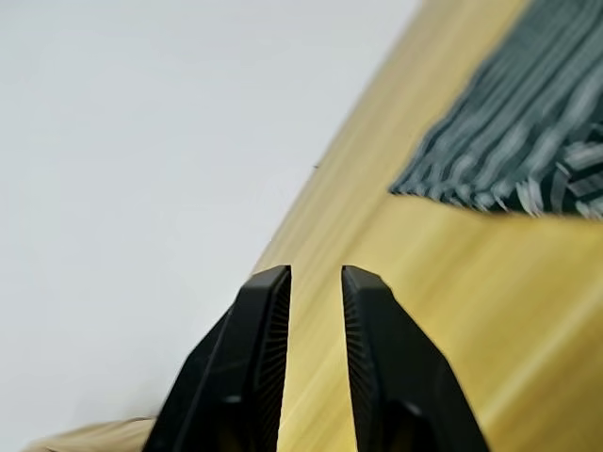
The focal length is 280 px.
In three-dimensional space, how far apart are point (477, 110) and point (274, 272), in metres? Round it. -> 0.32
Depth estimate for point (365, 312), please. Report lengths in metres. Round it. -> 0.07
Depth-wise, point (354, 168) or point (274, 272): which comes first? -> point (274, 272)
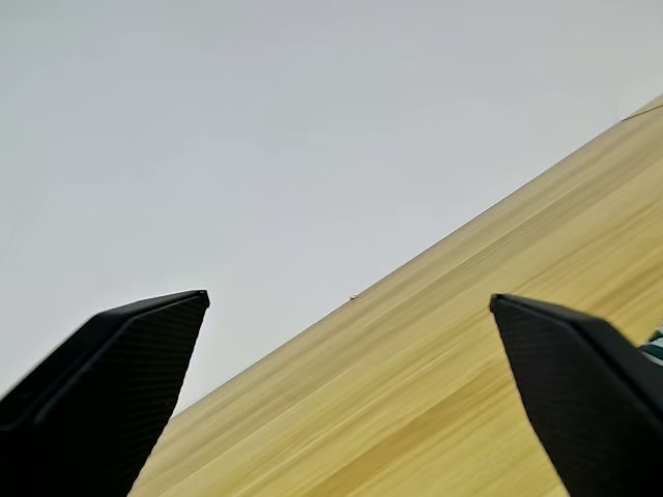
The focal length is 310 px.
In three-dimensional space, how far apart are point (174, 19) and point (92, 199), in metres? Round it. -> 0.34
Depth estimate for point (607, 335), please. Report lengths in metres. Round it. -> 0.06
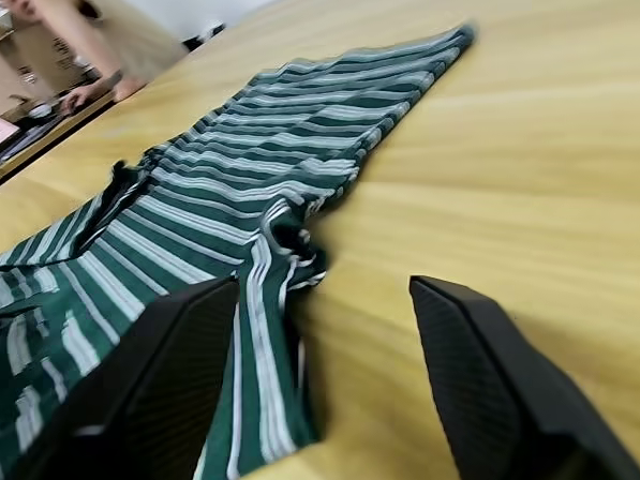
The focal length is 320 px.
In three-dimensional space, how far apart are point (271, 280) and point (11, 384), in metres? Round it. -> 0.18
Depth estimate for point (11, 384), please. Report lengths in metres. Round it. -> 0.19
